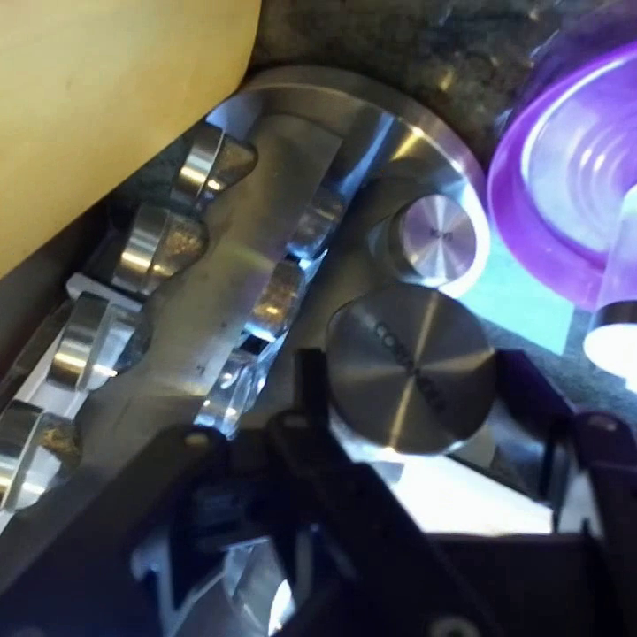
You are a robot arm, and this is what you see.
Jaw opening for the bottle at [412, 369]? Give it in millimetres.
~40 mm
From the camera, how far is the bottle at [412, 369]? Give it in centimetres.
~15.3 cm
